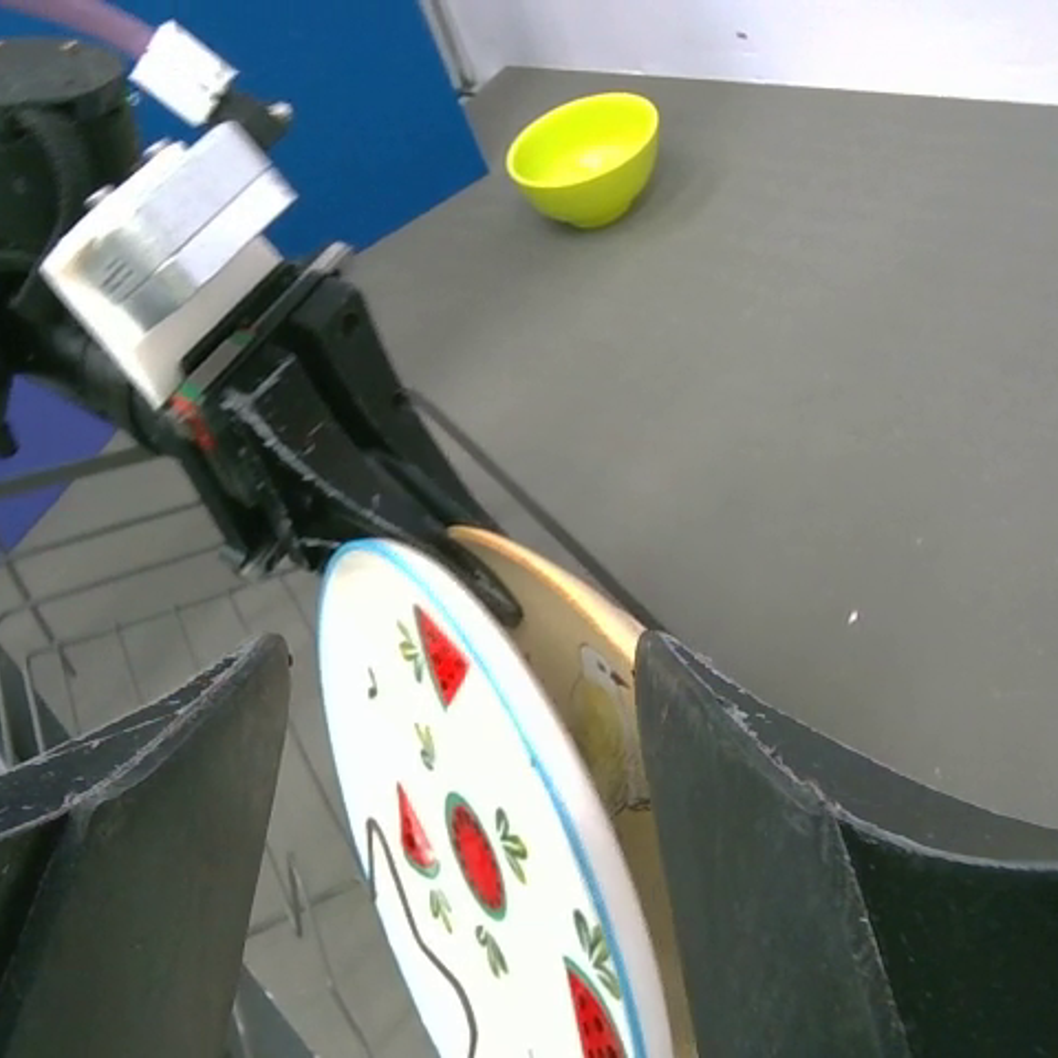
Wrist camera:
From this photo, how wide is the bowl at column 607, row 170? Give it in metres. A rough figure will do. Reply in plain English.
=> The real-world width of the bowl at column 607, row 170 is close to 0.11 metres.
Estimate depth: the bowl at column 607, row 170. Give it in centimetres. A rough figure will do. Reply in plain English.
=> The distance from the camera to the bowl at column 607, row 170 is 59 centimetres.
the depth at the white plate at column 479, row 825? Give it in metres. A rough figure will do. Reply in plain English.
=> The white plate at column 479, row 825 is at a depth of 0.25 metres.
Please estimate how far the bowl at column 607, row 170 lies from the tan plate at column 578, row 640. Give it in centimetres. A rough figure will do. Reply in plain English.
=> The Euclidean distance from the bowl at column 607, row 170 to the tan plate at column 578, row 640 measures 44 centimetres.
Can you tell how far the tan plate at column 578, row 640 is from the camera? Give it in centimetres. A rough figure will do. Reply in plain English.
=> The tan plate at column 578, row 640 has a depth from the camera of 25 centimetres.
